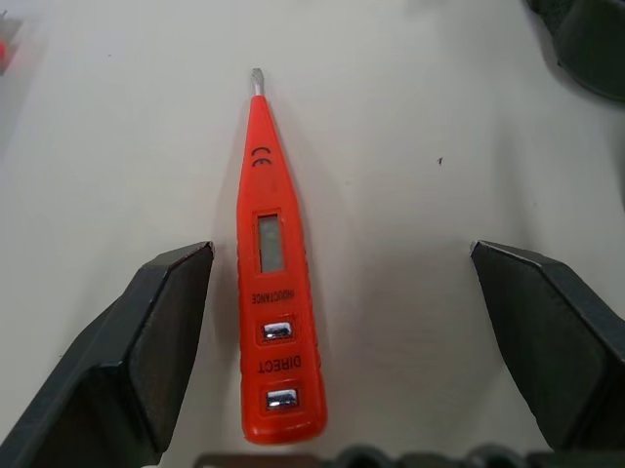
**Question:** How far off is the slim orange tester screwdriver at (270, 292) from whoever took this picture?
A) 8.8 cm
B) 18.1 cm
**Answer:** A)

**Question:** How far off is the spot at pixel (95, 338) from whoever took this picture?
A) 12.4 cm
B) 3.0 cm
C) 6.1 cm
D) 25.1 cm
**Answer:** C)

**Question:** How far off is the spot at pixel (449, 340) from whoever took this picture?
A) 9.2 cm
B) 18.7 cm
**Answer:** A)

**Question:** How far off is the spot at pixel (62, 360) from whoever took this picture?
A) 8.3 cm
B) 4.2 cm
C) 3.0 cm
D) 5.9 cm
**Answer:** D)

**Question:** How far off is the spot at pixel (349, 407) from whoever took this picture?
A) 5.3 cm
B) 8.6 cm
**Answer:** B)

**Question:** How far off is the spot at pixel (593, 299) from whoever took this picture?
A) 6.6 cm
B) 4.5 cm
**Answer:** A)

